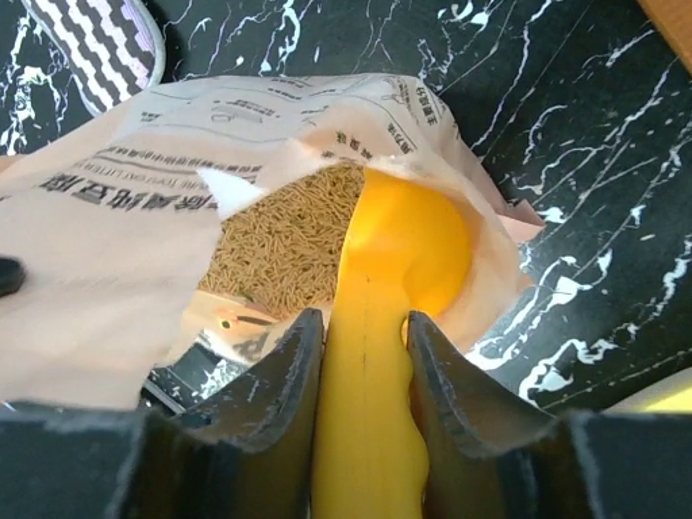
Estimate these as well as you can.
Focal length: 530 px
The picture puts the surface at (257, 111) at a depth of 0.24 meters.
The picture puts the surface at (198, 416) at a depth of 0.08 meters.
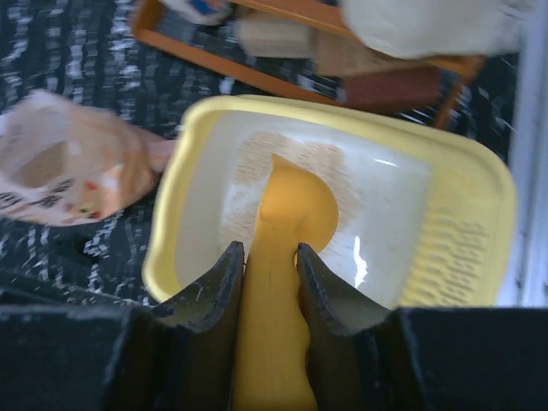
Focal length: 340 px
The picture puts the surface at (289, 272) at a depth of 0.13 meters.
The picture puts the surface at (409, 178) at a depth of 0.41 meters.
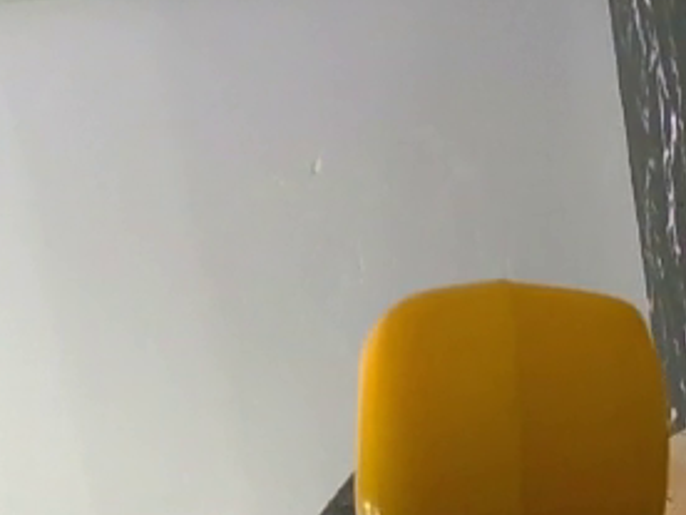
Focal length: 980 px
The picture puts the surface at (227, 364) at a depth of 0.91 meters.
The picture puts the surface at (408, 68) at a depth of 0.90 meters.
